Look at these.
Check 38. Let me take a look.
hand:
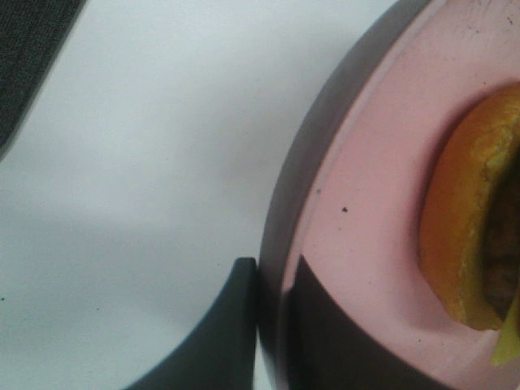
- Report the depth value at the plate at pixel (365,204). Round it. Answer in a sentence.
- The distance from the camera to the plate at pixel (365,204) comes out to 0.13 meters.
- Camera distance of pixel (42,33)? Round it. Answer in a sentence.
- The depth at pixel (42,33) is 0.16 meters.
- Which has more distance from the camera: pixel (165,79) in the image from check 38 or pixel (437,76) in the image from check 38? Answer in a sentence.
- In terms of distance to the camera, between pixel (437,76) in the image from check 38 and pixel (165,79) in the image from check 38 the larger belongs to pixel (165,79) in the image from check 38.
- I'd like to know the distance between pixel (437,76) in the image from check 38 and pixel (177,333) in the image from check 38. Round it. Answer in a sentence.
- In the real scene, pixel (437,76) in the image from check 38 and pixel (177,333) in the image from check 38 are separated by 0.20 meters, point to point.
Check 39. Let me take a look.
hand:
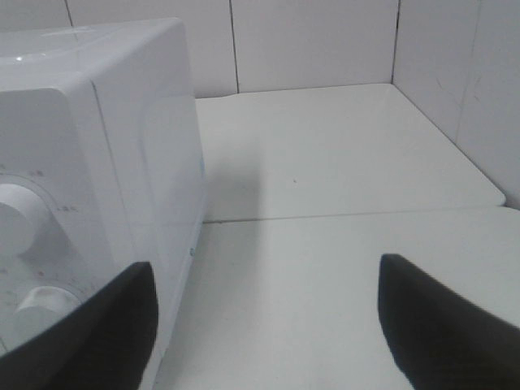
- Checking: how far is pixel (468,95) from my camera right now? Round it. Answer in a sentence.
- The camera is separated from pixel (468,95) by 0.53 meters.
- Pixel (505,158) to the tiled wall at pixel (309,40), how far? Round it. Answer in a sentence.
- A string stretched from pixel (505,158) to the tiled wall at pixel (309,40) would measure 0.43 meters.
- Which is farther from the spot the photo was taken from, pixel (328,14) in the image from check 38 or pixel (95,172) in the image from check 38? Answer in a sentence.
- In terms of distance to the camera, between pixel (328,14) in the image from check 38 and pixel (95,172) in the image from check 38 the larger belongs to pixel (328,14) in the image from check 38.
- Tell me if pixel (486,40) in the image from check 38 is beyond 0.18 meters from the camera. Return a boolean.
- false
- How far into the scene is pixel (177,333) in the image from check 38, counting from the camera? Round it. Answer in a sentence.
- The estimated depth of pixel (177,333) in the image from check 38 from the camera is 0.25 meters.
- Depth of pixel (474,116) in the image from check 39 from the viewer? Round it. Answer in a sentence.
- As far as I can tell, pixel (474,116) in the image from check 39 is 0.52 meters from the camera.
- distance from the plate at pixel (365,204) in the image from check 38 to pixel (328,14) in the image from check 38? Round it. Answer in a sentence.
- The straight-line distance between the plate at pixel (365,204) in the image from check 38 and pixel (328,14) in the image from check 38 is 0.14 meters.
